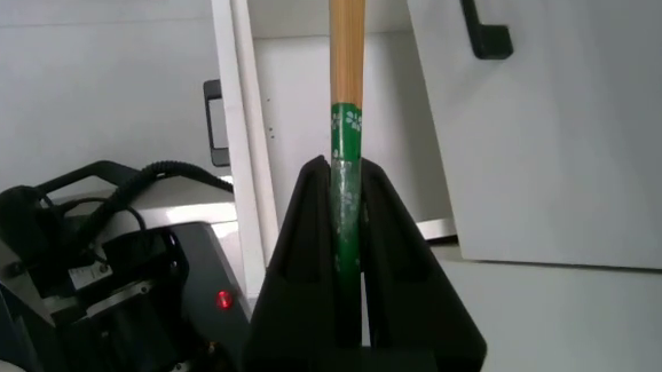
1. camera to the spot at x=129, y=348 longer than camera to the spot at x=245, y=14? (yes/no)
yes
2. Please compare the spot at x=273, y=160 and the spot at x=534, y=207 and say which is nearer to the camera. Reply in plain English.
Between the spot at x=273, y=160 and the spot at x=534, y=207, the one that comes first in depth is the spot at x=534, y=207.
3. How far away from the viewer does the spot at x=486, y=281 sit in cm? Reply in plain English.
Measured from the camera, the spot at x=486, y=281 is 29.7 cm away.
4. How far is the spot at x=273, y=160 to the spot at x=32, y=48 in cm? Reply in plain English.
Between the spot at x=273, y=160 and the spot at x=32, y=48, the distance is 73.6 cm.
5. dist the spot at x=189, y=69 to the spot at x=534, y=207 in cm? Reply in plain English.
A straight line from the spot at x=189, y=69 to the spot at x=534, y=207 would be 81.9 cm long.
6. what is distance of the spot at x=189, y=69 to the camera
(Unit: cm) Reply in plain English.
The estimated depth of the spot at x=189, y=69 from the camera is 84.9 cm.
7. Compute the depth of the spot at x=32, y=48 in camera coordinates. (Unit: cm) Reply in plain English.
The range from the camera to the spot at x=32, y=48 is 79.9 cm.
